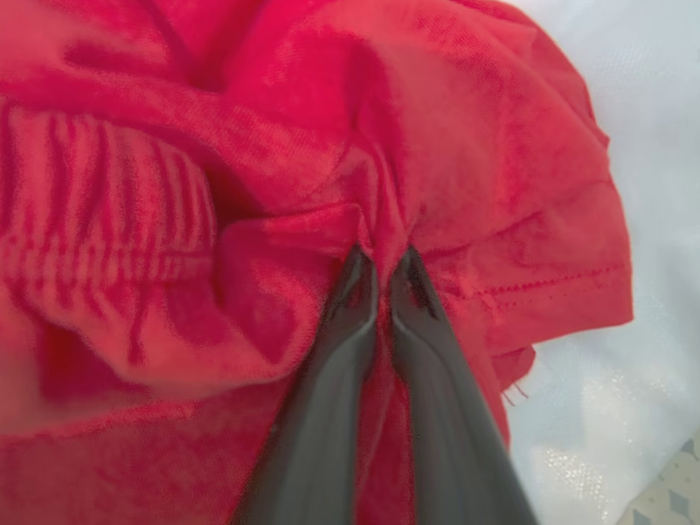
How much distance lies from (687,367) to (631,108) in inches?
3.65

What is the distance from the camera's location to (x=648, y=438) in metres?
0.140

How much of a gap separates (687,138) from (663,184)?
1.7 centimetres

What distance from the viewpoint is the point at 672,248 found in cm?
14.3

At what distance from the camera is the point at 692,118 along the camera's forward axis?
12.9 cm

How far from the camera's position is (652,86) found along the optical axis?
13.0cm

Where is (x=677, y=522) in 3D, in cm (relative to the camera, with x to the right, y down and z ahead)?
(9.6, 7.7, 12.0)

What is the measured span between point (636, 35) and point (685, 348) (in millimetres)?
110

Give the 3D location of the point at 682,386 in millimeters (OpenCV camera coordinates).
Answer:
(116, 43, 143)

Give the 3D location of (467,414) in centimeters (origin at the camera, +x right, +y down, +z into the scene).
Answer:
(1.8, 2.3, 6.6)

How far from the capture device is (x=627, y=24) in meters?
0.127

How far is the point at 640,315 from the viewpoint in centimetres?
14.8

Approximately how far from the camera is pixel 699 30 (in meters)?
0.120

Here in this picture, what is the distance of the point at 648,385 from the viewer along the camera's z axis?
0.146 meters

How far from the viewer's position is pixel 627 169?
0.457 feet

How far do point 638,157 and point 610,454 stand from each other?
10.2cm
